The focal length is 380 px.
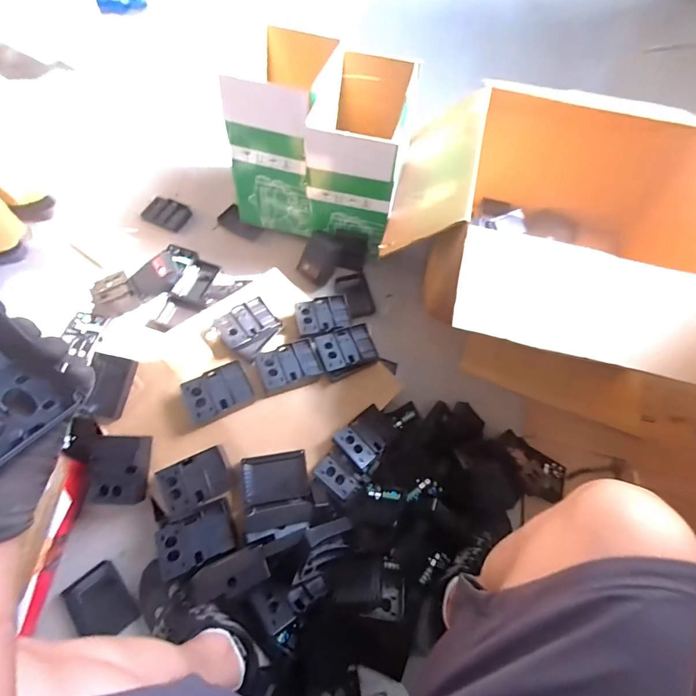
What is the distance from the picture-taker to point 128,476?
2.279ft

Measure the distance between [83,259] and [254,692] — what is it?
3.252 feet

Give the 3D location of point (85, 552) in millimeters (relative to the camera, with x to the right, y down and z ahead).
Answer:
(-489, 379, 701)

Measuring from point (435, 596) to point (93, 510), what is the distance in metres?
0.640

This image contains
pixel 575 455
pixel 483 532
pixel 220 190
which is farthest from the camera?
pixel 220 190

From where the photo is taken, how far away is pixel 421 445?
2.545 feet

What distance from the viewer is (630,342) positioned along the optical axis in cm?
64.5

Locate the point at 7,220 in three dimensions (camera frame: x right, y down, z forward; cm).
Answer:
(-82.3, -30.9, 91.2)

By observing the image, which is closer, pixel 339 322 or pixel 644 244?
pixel 339 322

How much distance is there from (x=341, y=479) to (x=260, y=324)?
369 millimetres

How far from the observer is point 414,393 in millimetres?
934

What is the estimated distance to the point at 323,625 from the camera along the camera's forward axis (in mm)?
687

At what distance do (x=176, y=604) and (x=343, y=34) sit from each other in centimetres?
222.0

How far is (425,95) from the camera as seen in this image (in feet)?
6.658

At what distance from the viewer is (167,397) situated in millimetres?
802

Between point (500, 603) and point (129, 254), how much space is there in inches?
46.38

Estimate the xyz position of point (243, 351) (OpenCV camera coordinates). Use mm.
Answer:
(-223, 7, 802)

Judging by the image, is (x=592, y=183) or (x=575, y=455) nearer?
(x=575, y=455)

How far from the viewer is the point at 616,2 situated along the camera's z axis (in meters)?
1.880

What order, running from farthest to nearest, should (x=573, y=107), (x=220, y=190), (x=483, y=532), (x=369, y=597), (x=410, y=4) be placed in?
(x=410, y=4)
(x=220, y=190)
(x=573, y=107)
(x=483, y=532)
(x=369, y=597)

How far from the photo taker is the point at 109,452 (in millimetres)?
704

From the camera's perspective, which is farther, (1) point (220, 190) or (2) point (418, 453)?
(1) point (220, 190)

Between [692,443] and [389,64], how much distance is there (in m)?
1.128
